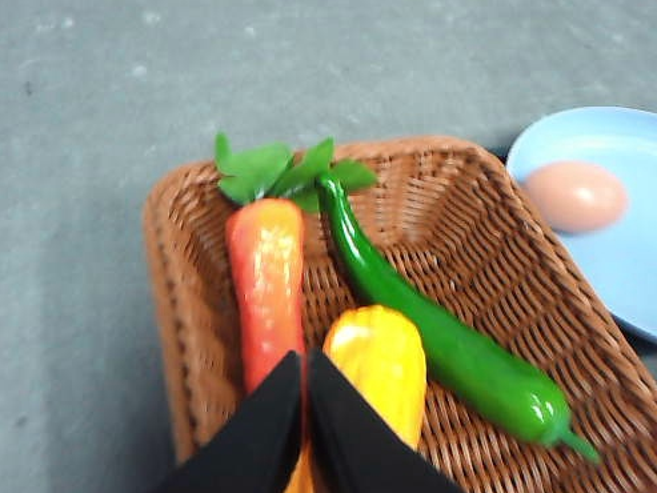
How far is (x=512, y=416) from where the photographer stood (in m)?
0.276

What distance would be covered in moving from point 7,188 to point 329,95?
23.6cm

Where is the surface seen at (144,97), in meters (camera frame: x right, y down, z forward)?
(-0.135, -0.109, 0.436)

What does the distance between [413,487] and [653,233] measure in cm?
39.1

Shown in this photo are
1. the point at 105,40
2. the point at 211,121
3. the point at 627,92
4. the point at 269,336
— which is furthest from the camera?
the point at 627,92

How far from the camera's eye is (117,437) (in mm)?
283

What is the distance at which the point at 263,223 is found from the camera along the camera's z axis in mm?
279

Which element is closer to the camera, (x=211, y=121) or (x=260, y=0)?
(x=211, y=121)

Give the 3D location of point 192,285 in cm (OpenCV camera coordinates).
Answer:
(-6.1, 1.8, 27.1)

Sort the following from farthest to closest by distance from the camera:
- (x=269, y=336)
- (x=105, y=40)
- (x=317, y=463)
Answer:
(x=105, y=40)
(x=269, y=336)
(x=317, y=463)

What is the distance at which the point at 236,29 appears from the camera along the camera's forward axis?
1.659ft

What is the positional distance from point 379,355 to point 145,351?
0.412ft

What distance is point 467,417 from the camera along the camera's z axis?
0.303 meters

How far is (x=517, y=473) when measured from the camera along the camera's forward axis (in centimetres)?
29.1

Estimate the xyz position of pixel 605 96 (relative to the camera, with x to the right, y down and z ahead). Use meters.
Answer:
(0.232, -0.126, 0.510)

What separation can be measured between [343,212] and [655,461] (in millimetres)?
175

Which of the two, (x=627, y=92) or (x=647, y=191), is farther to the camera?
(x=627, y=92)

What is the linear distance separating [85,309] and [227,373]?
3.96 inches

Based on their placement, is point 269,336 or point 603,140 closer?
point 269,336

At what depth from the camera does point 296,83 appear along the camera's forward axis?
1.543ft

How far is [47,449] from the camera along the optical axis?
27.6 cm

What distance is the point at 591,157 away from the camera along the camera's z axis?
0.447 m

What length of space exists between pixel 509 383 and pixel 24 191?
29.8cm
